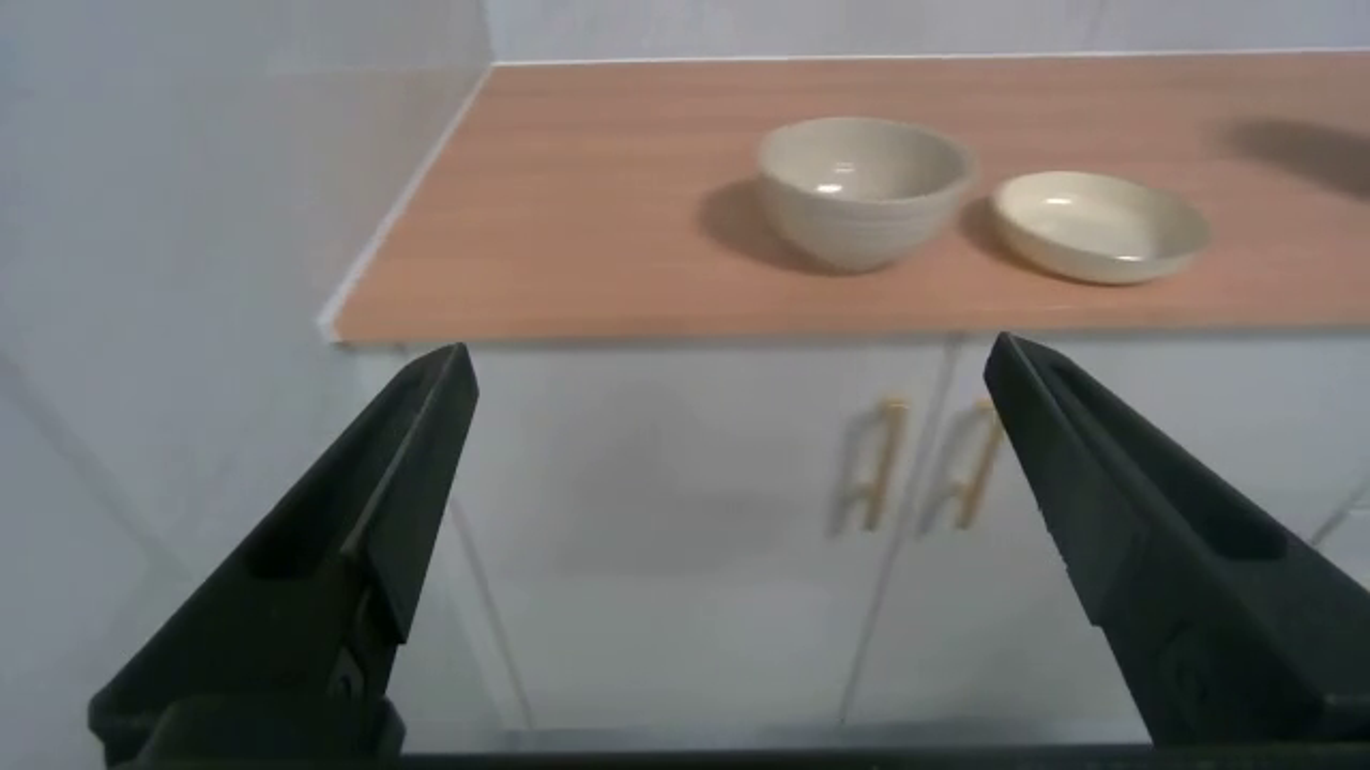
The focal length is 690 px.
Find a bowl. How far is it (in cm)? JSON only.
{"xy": [868, 178], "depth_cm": 53.8}
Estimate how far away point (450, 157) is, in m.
0.655
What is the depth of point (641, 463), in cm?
56.9
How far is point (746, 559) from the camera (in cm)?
66.9
